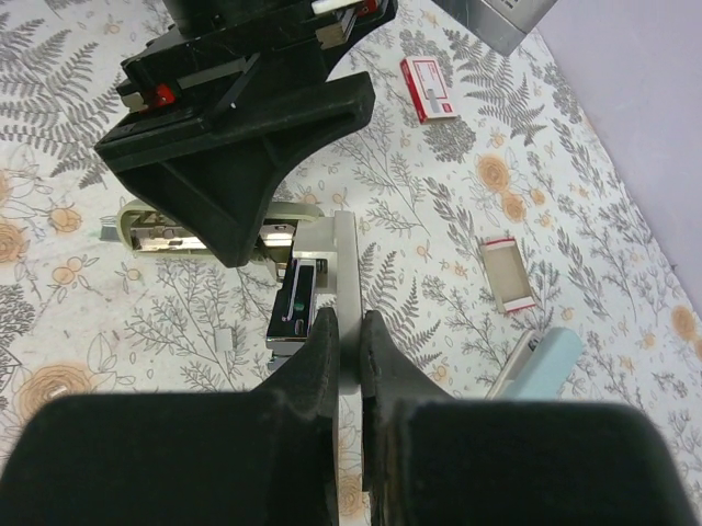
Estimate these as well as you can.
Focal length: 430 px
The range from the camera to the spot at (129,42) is 13 in.
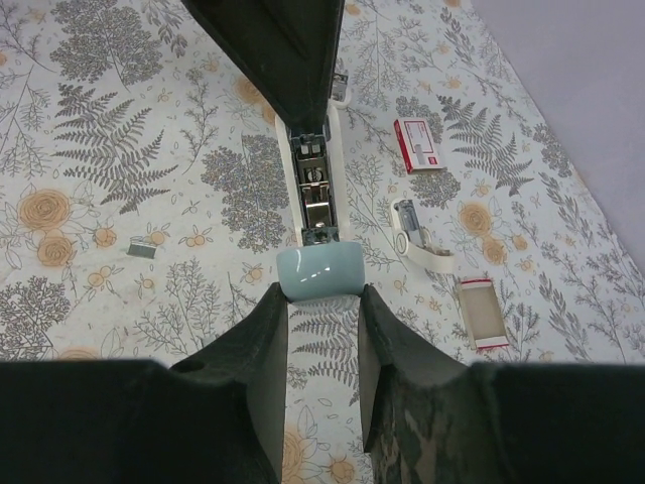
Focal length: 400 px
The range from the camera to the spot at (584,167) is 20 in.
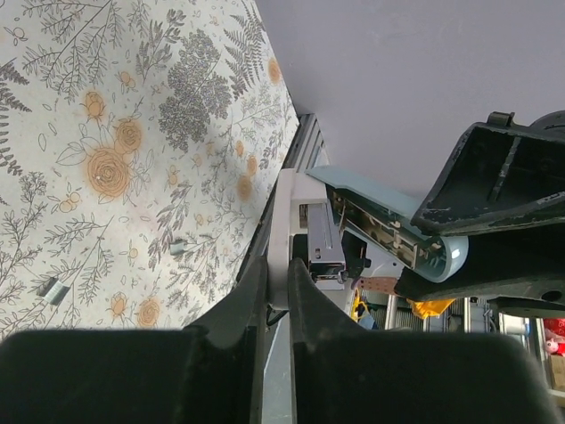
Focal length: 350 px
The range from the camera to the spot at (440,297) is 6 in.
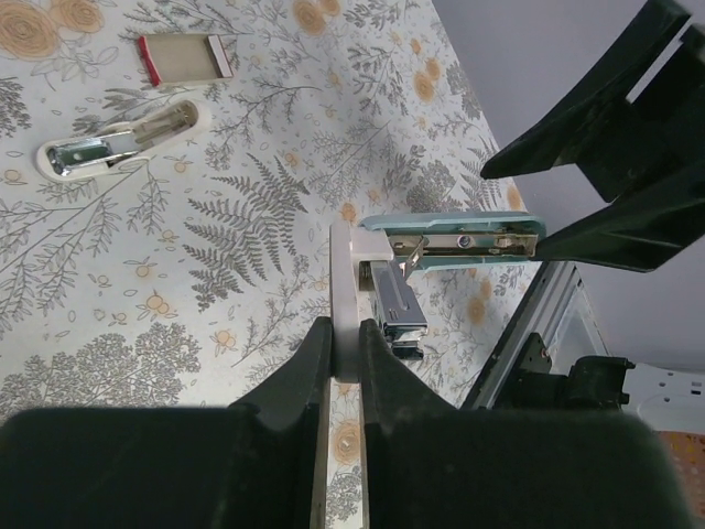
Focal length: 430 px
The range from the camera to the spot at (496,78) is 26 in.
